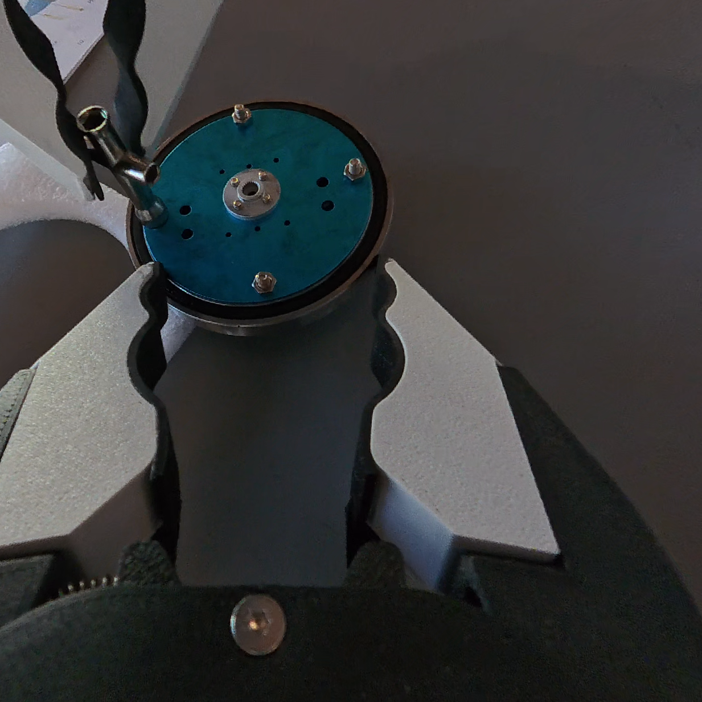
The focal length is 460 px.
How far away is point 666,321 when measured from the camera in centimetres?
17.0

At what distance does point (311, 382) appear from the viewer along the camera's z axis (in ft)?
0.521

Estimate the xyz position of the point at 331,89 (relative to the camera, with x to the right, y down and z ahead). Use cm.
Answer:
(-1.0, -12.0, 20.0)

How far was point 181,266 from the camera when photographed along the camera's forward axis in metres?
0.143

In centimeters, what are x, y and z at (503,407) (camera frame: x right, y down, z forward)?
(2.6, 0.9, 8.9)

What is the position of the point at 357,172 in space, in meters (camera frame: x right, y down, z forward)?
(0.001, -0.060, 0.150)

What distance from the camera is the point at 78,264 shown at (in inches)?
6.64

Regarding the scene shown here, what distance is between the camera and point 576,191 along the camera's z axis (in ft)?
0.608

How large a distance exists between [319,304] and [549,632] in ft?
0.323

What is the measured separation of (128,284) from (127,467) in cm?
5.8

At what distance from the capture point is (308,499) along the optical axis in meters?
0.148

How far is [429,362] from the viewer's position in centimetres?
9.7

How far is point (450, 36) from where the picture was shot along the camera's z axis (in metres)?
0.210

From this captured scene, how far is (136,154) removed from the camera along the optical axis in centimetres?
11.8

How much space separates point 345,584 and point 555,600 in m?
0.025
